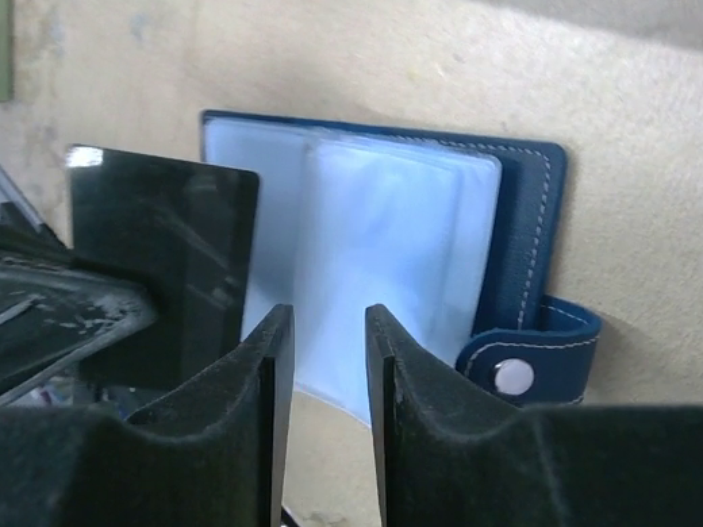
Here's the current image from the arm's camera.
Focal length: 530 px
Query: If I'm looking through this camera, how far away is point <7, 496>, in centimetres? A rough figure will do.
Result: Roughly 3 cm.
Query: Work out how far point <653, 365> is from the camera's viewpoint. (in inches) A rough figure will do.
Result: About 5 in from the camera.
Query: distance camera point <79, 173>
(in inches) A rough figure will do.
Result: Close to 6 in.
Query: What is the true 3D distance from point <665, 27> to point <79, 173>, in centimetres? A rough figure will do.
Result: Close to 15 cm.
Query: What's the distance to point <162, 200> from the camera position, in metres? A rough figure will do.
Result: It's roughly 0.15 m from the lens.
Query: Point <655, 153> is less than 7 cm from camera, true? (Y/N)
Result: N
